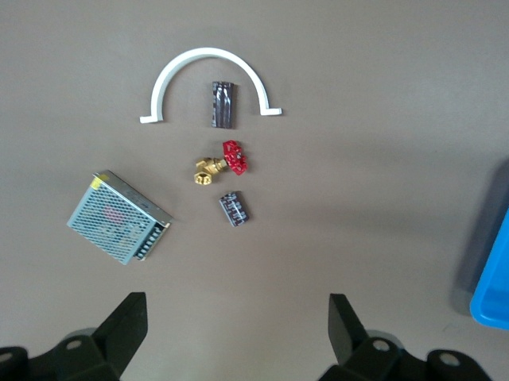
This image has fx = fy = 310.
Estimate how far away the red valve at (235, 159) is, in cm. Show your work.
Real size ≈ 5.0 cm
Endpoints: (227, 140), (242, 174)
Size in the image = sqrt((242 - 227)^2 + (174 - 140)^2) = 37 px
Distance = focal length * real size / size in the image = 310 * 5.0 / 37 = 41.9 cm
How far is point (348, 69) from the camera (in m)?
0.417
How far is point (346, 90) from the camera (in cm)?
42.5
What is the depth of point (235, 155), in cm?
42.5
